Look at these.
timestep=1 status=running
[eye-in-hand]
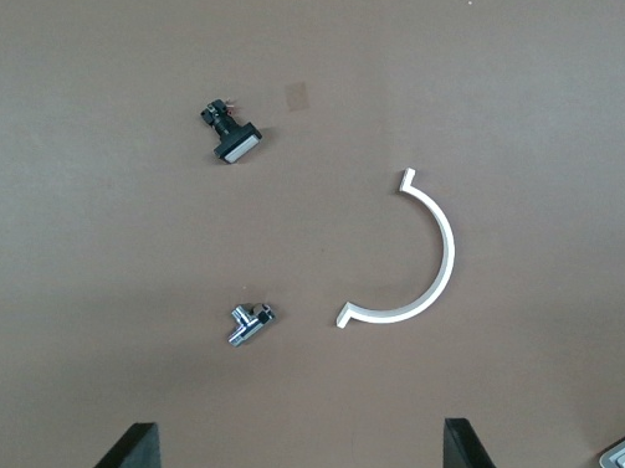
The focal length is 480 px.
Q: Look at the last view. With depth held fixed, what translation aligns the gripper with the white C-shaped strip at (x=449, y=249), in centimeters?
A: right by 13.8 / up by 2.9
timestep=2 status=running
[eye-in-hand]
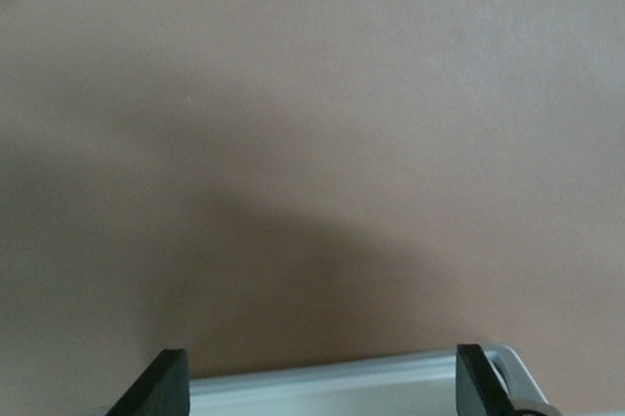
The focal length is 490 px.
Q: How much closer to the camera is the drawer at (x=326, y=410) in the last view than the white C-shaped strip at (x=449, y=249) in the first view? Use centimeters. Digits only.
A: 19.4
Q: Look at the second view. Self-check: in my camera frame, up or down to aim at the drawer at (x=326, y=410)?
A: down
